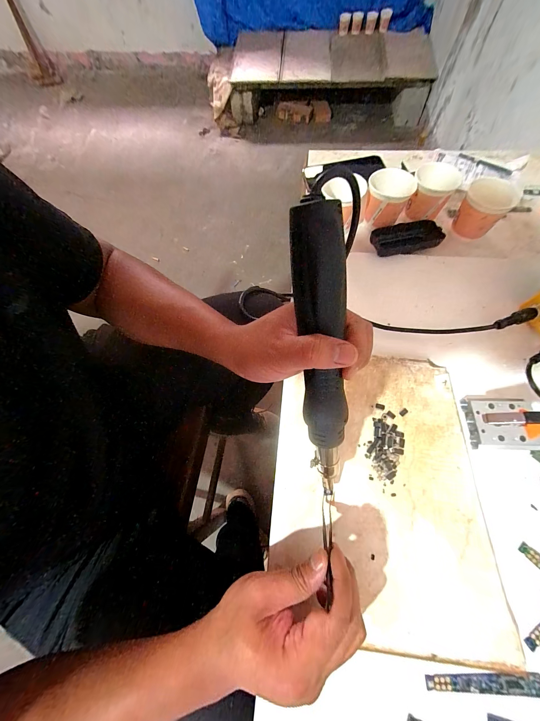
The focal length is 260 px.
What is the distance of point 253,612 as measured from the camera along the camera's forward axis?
8.01 inches

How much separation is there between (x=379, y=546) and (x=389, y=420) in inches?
5.19

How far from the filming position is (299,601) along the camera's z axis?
0.693ft

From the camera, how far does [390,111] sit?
1.756m

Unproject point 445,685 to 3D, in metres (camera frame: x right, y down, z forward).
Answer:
(0.157, 0.291, 0.236)

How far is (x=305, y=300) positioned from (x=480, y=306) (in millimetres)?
349

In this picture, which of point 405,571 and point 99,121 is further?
point 99,121

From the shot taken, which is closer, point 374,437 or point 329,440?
point 329,440

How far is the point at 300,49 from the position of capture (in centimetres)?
167.0

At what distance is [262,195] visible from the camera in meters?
1.577

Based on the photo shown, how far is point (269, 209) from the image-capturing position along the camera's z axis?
5.119ft

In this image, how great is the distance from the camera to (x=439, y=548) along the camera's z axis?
0.885 feet

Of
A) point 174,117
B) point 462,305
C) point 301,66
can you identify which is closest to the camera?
point 462,305

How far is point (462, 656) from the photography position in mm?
237

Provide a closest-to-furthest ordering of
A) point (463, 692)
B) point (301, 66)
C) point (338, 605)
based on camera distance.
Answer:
1. point (338, 605)
2. point (463, 692)
3. point (301, 66)

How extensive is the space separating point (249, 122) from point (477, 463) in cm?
246.0

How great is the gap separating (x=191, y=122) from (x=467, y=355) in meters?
2.311

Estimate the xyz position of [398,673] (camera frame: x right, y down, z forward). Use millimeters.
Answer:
(116, 282, 238)

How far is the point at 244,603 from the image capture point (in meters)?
0.211

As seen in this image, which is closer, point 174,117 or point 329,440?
point 329,440

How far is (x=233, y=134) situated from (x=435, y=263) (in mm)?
1951

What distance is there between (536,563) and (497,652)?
9.1 centimetres

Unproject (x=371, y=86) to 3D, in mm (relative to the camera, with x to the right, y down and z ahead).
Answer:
(607, -1640, 1581)
